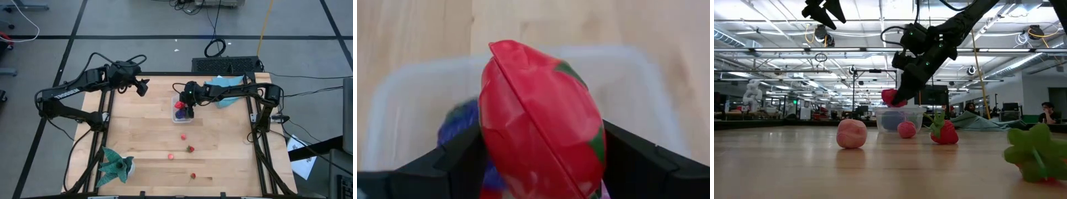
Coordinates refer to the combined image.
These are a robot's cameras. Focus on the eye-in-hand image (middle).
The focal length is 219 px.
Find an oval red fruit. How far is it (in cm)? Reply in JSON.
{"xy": [541, 125], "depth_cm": 6.7}
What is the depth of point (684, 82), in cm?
18.6
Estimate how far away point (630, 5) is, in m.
0.217
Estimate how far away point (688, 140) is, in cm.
17.0
